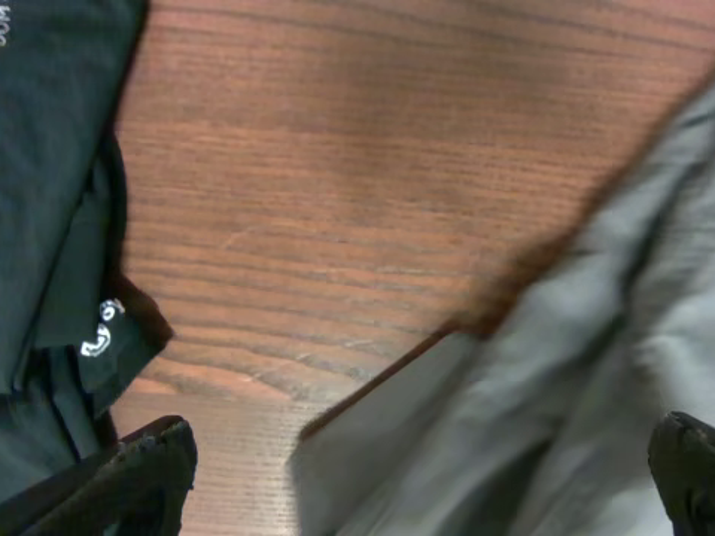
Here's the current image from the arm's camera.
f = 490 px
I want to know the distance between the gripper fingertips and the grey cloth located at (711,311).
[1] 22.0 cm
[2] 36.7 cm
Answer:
1
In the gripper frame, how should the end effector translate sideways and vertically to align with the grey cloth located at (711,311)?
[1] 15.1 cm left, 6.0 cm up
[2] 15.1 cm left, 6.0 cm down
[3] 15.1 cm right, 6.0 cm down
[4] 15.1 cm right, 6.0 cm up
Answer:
3
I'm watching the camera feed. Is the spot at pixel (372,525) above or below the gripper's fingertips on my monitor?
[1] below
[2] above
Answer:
1
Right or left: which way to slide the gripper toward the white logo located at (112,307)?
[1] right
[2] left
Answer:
2
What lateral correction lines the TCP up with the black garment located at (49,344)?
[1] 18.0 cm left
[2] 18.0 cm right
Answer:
1
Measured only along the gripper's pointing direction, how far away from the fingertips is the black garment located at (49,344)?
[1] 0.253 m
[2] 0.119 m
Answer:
2
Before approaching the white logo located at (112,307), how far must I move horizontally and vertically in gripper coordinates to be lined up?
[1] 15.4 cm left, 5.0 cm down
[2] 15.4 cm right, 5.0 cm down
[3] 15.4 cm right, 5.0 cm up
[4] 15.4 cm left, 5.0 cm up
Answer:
1
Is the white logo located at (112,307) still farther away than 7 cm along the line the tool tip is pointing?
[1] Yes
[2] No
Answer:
1
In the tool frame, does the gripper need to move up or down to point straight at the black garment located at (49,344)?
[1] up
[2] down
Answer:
2
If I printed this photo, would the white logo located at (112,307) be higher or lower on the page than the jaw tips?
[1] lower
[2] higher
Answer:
2
